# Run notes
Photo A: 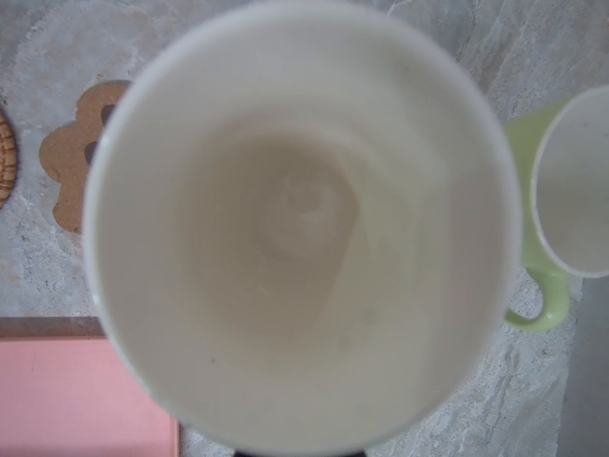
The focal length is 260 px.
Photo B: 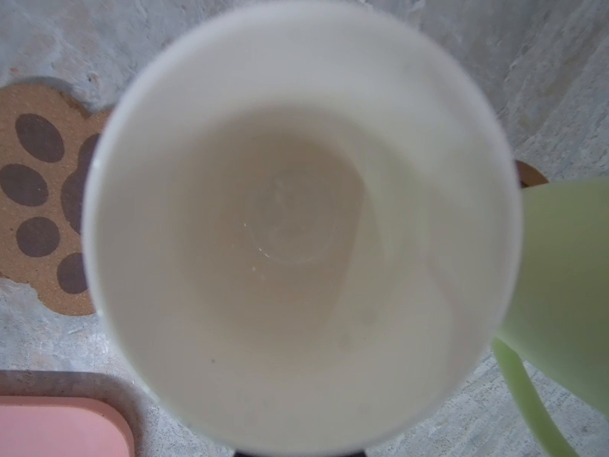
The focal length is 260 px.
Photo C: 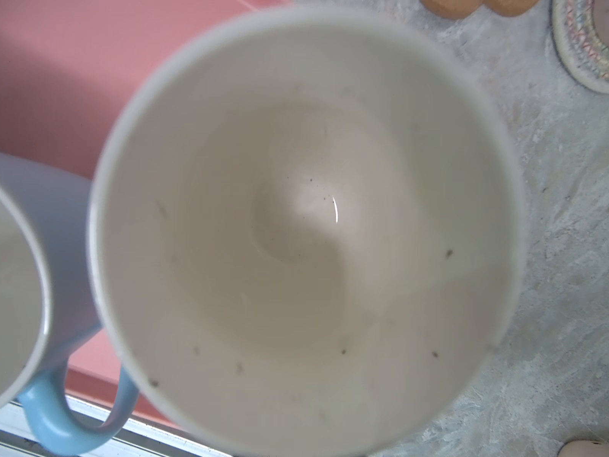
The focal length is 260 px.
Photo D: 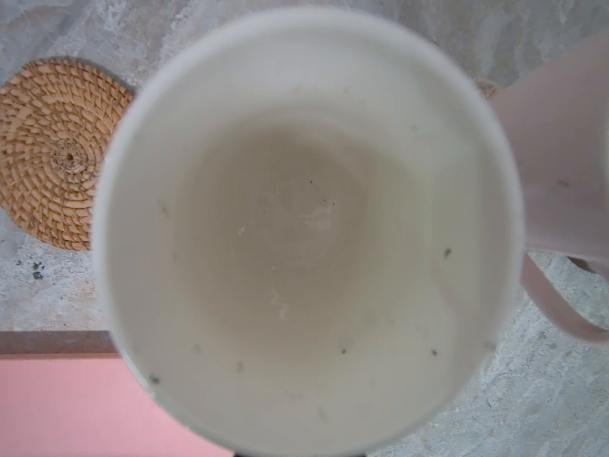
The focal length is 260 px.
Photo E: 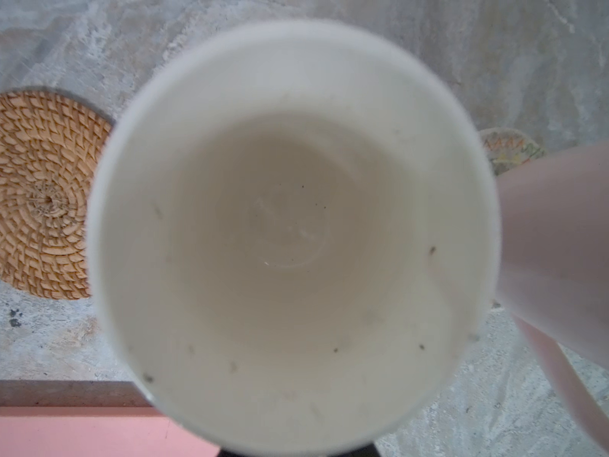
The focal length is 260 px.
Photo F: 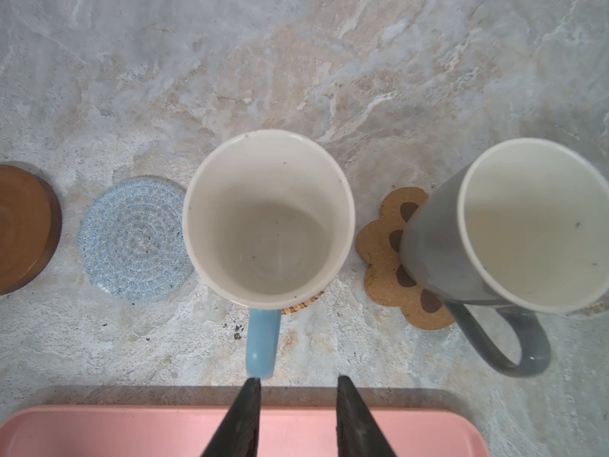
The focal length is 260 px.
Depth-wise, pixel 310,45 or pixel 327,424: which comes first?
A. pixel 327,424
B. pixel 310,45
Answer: A. pixel 327,424
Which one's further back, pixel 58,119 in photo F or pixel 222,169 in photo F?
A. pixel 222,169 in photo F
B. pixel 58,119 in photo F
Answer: B. pixel 58,119 in photo F
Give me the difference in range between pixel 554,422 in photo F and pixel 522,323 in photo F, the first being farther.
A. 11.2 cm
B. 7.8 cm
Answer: B. 7.8 cm
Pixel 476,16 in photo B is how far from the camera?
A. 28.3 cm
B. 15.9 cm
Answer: B. 15.9 cm
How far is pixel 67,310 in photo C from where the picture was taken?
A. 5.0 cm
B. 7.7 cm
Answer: B. 7.7 cm
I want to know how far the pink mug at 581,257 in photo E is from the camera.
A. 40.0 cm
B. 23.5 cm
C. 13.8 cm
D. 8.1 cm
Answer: D. 8.1 cm
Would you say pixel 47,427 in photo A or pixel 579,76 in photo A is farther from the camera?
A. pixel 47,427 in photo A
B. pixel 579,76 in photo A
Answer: B. pixel 579,76 in photo A
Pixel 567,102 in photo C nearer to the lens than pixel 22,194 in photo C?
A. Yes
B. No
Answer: B. No
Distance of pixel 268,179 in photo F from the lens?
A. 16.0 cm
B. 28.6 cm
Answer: A. 16.0 cm
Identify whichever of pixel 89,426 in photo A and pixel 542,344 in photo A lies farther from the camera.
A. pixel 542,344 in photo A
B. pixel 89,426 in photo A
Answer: A. pixel 542,344 in photo A
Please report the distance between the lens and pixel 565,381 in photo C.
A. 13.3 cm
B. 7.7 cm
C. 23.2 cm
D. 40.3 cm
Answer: C. 23.2 cm
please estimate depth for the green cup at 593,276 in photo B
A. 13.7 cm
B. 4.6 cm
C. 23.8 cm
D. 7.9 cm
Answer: D. 7.9 cm
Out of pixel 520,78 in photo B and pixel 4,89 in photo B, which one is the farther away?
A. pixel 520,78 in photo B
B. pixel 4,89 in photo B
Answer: A. pixel 520,78 in photo B
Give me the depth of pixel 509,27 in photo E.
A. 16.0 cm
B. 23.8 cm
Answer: A. 16.0 cm
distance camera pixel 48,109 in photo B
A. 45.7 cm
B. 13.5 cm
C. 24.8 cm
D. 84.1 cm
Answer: B. 13.5 cm
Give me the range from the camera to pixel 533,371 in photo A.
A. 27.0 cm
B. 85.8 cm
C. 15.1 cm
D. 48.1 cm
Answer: A. 27.0 cm
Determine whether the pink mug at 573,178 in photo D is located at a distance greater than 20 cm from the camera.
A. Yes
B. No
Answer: B. No
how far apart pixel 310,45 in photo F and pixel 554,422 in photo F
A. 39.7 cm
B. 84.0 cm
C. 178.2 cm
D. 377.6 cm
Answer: A. 39.7 cm
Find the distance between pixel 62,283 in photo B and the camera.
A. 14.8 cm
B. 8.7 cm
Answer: A. 14.8 cm
